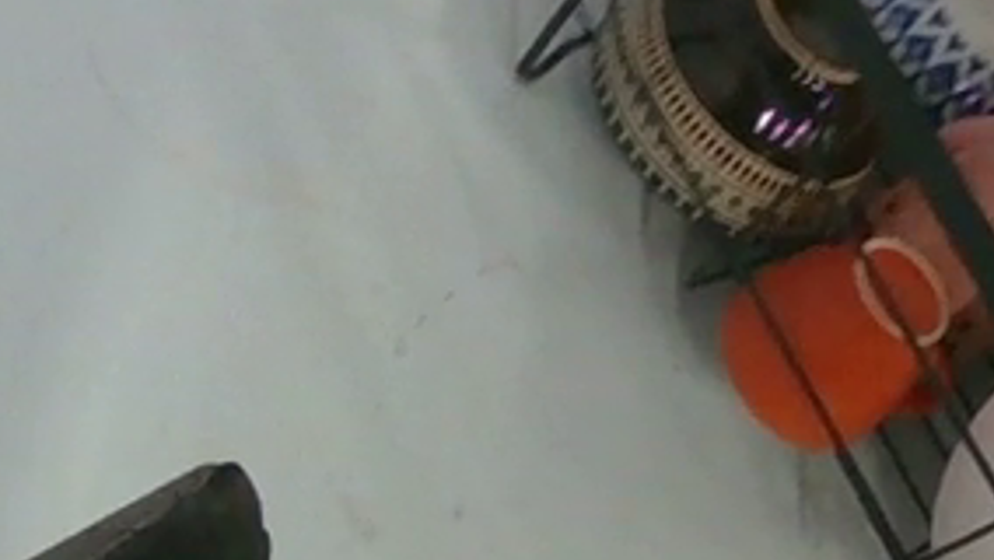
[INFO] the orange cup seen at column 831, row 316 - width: 2.9 in
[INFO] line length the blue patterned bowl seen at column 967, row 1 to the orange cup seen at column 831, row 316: 7.4 in
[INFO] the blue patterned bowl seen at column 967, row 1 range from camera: 23.5 in
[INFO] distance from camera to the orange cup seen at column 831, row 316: 18.6 in
